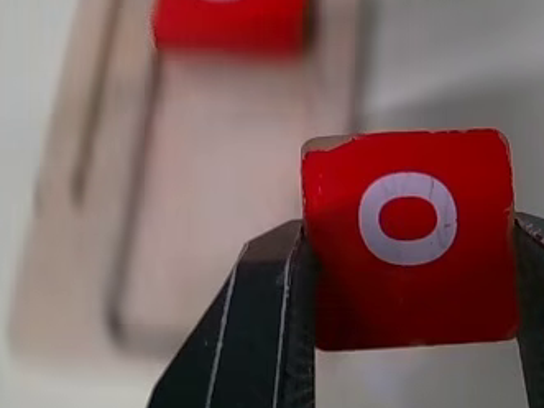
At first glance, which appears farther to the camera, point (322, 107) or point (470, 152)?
point (322, 107)

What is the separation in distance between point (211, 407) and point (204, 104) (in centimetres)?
10.5

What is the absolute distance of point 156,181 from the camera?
0.519 ft

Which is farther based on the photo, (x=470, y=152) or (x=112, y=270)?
(x=112, y=270)

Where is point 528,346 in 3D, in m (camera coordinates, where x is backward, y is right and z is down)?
(-0.086, 0.035, 0.020)

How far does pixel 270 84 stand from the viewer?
0.515 ft

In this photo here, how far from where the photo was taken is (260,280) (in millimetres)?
77

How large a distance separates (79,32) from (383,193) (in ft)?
0.357

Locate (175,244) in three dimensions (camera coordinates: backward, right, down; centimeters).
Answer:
(-15.4, -2.2, 0.9)

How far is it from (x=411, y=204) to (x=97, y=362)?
89 millimetres

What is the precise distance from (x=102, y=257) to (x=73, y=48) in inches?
2.15

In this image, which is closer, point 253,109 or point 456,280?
point 456,280

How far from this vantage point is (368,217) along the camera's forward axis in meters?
0.095

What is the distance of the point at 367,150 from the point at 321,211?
0.011 m

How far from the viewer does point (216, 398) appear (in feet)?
0.210

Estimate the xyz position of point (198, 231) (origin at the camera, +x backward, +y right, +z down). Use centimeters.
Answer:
(-15.3, -1.7, 0.6)

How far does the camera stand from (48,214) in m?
0.160

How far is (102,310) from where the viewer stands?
0.502ft

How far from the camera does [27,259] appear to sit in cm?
15.8

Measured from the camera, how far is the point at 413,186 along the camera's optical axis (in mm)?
94
